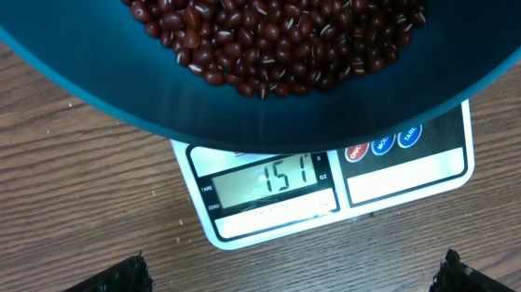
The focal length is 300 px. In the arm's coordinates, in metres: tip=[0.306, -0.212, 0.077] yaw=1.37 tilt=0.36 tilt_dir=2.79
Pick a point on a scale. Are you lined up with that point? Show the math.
Scale: at (266, 196)
Spot straight below the gripper: (290, 217)
Gap right in the image ~ -0.014 m
Gap up in the image ~ 0.012 m
Image right, in the arm's axes = (cos(yaw), sin(yaw)) = (cos(1.37), sin(1.37)) = (0.199, 0.980)
Image up, in the arm's axes = (-sin(yaw), cos(yaw)) = (-0.980, 0.199)
Move = gap right * image right + gap up * image up = -0.014 * (0.199, 0.980) + 0.012 * (-0.980, 0.199) = (-0.015, -0.011) m
New position = tip + move = (0.306, -0.212) + (-0.015, -0.011) = (0.291, -0.223) m
Length of the move = sqrt((-0.015)**2 + (-0.011)**2) = 0.019 m
Lined up (within 0.02 m)? 0.019 < 0.02, so yes
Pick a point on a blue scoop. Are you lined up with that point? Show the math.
Blue scoop: at (79, 38)
Spot straight below the gripper: (290, 217)
Gap right in the image ~ -0.063 m
Gap up in the image ~ 0.070 m
Image right, in the arm's axes = (cos(yaw), sin(yaw)) = (cos(1.37), sin(1.37)) = (0.199, 0.980)
Image up, in the arm's axes = (-sin(yaw), cos(yaw)) = (-0.980, 0.199)
Move = gap right * image right + gap up * image up = -0.063 * (0.199, 0.980) + 0.070 * (-0.980, 0.199) = (-0.081, -0.048) m
New position = tip + move = (0.306, -0.212) + (-0.081, -0.048) = (0.225, -0.260) m
Length of the move = sqrt((-0.081)**2 + (-0.048)**2) = 0.094 m
Lined up (within 0.02 m)? 0.094 >= 0.02, so no
